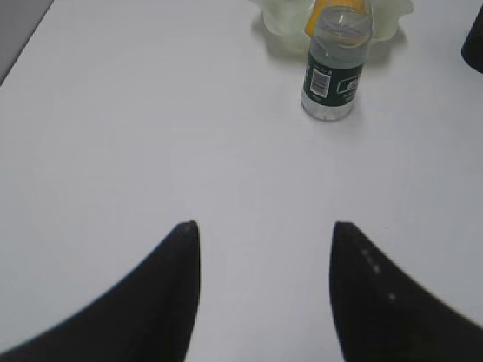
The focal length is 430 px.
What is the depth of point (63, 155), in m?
0.43
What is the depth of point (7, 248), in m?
0.37
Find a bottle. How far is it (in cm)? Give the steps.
Position in the image: (342, 34)
Edge pixels: (312, 33), (369, 41)
Size in the image = √((369 - 312)² + (41 - 33)²) = 58 px
True size ≈ 5.5 cm
Depth = focal length · true size / size in the image = 430 · 5.5 / 58 = 40.8 cm
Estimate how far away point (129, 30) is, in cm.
58.1
